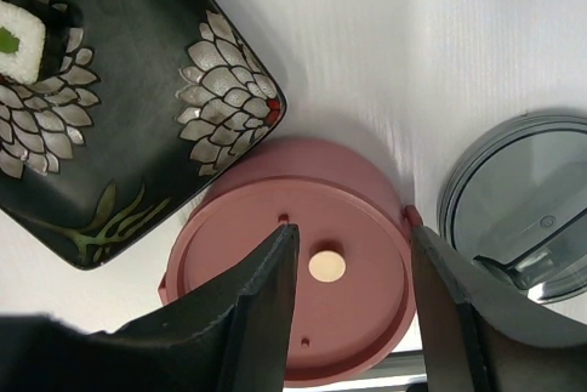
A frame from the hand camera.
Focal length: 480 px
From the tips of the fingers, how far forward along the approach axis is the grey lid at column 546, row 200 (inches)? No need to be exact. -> 4in
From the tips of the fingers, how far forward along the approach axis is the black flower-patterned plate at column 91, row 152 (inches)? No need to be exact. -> 5in
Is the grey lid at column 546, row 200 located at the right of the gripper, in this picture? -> Yes
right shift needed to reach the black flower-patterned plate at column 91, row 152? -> No
